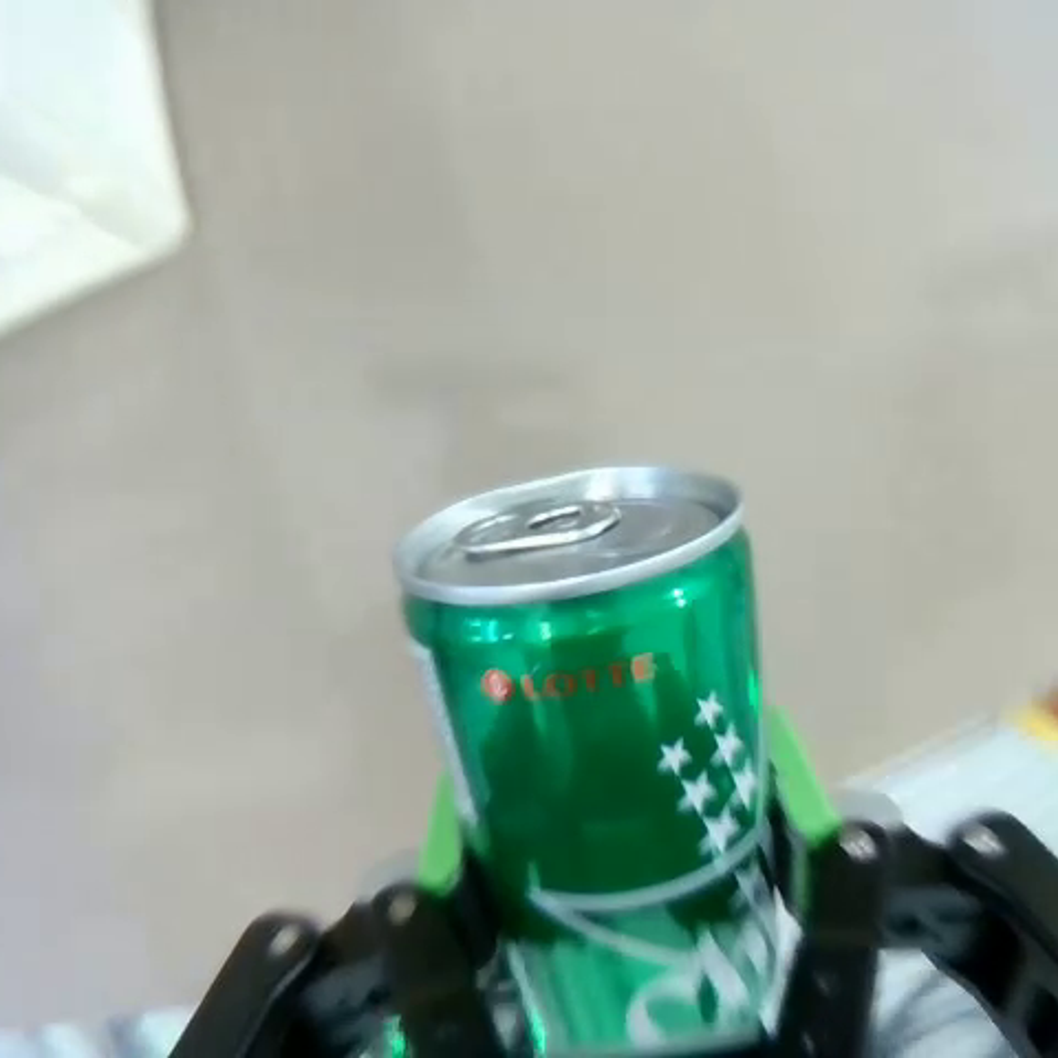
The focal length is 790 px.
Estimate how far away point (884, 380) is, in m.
0.340
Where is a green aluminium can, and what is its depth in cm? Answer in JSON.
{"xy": [580, 605], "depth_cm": 9.4}
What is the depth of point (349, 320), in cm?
29.6
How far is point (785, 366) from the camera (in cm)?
33.1
